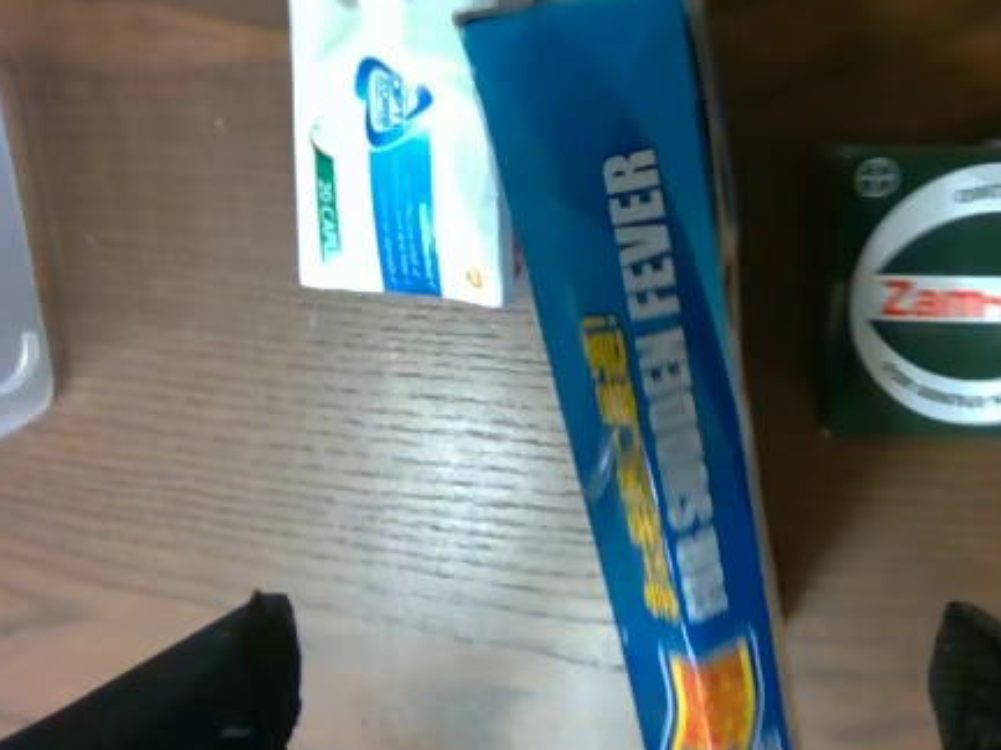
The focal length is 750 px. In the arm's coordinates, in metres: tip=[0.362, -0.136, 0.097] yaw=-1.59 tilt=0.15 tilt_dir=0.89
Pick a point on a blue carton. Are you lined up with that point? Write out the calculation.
Blue carton: pixel (592, 59)
Where the gripper would land: (617, 631)
Gap right in the image ≈ -0.003 m
Gap up in the image ≈ 0.070 m
Image right, in the arm's axes = (cos(yaw), sin(yaw)) = (cos(-1.59), sin(-1.59)) = (-0.019, -1.000)
Image up, in the arm's axes = (-sin(yaw), cos(yaw)) = (1.000, -0.019)
Move = gap right * image right + gap up * image up = -0.003 * (-0.019, -1.000) + 0.070 * (1.000, -0.019) = (0.070, 0.002) m
New position = tip + move = (0.362, -0.136) + (0.070, 0.002) = (0.432, -0.134) m
Distance to move = sqrt(0.070^2 + 0.002^2) = 0.070 m
Lined up (within 0.02 m)? 0.070 >= 0.02, so no
